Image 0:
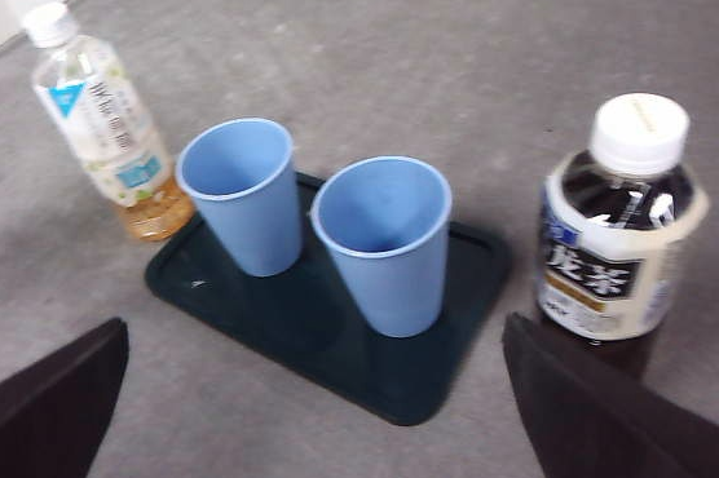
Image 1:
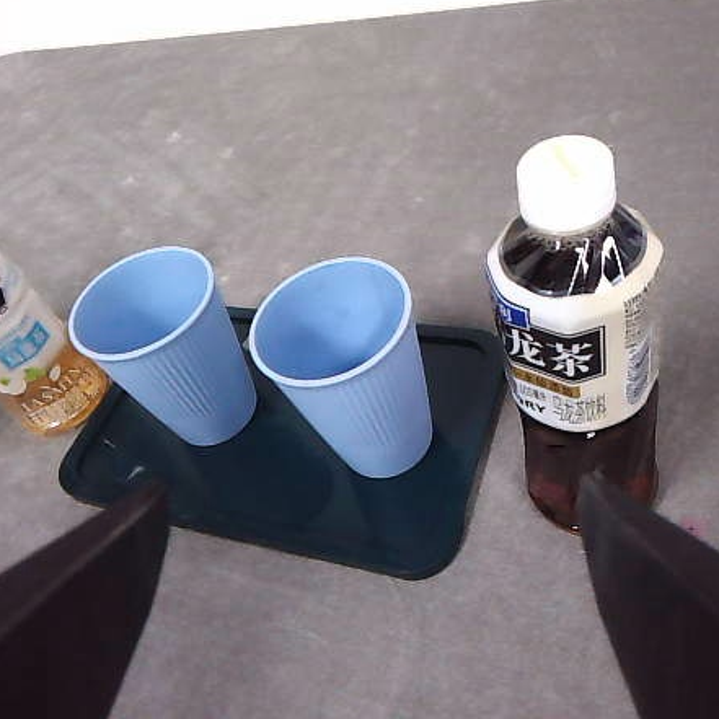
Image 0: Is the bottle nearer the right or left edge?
Left
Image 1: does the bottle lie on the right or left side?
Right
